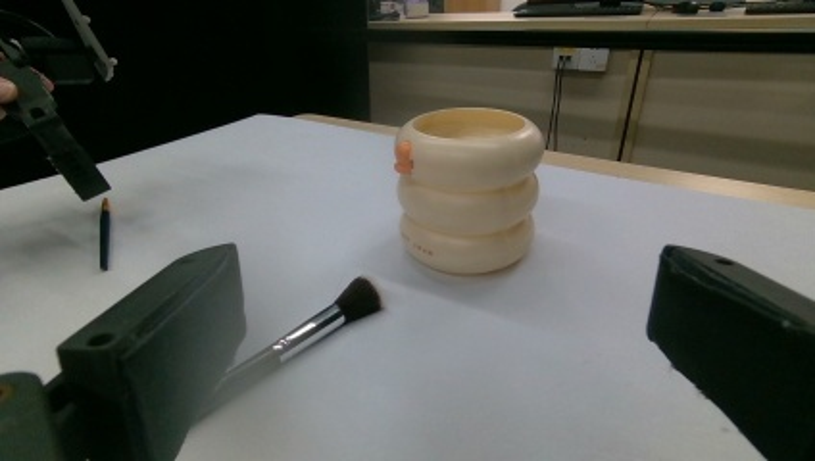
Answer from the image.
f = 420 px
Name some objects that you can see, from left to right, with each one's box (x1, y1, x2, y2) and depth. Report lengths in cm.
black pencil: [100, 198, 111, 271], 39.5 cm
makeup brush: [200, 277, 383, 419], 26.3 cm
cream ribbed cup: [394, 108, 544, 275], 25.9 cm
white power outlet: [552, 46, 609, 71], 137.3 cm

